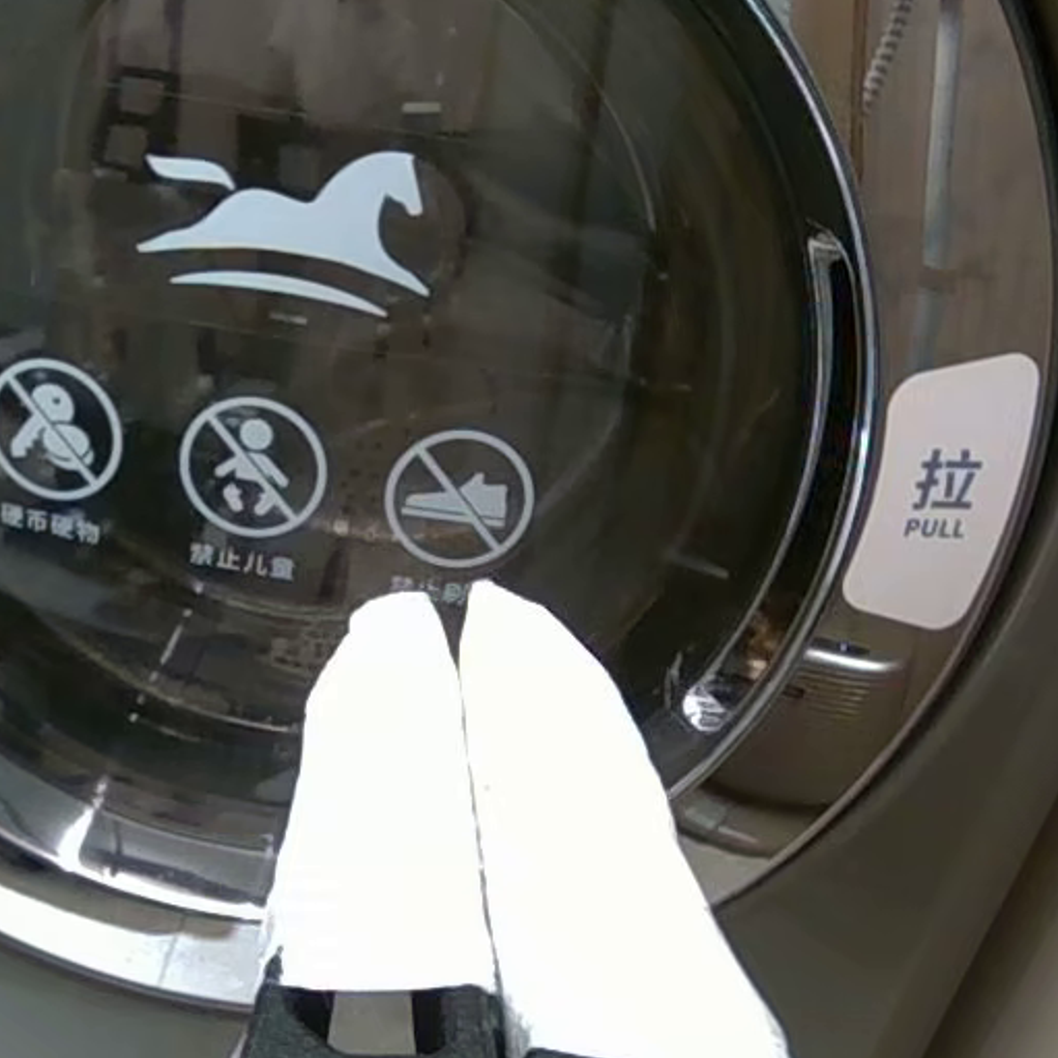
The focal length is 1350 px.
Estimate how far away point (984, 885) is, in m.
0.568
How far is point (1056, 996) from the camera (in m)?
0.603
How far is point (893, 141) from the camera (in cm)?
40.7
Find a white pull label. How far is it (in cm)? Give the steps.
Location: (959, 437)
Endpoints: (911, 623), (976, 360)
Span in pixels = √((976 - 911)² + (623 - 360)²) = 271 px
Actual span ≈ 9.4 cm
Distance = focal length · actual span / span in pixels = 1350 · 9.4 / 271 = 46.8 cm
